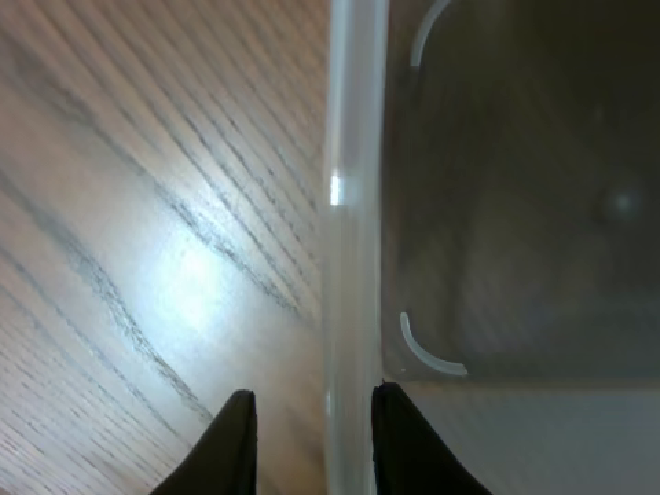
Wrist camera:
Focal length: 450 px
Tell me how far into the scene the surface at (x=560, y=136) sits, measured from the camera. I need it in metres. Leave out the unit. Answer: 0.151
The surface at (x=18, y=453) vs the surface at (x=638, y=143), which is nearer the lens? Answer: surface at (x=638, y=143)
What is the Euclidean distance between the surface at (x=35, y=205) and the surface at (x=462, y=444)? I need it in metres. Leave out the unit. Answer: 0.204
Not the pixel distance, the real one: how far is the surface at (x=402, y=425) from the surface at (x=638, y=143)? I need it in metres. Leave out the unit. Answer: 0.138
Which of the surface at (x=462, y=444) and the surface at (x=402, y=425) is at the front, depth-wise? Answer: surface at (x=402, y=425)
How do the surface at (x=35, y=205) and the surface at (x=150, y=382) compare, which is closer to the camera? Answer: surface at (x=35, y=205)
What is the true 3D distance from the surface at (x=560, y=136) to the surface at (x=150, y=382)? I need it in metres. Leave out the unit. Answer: 0.189
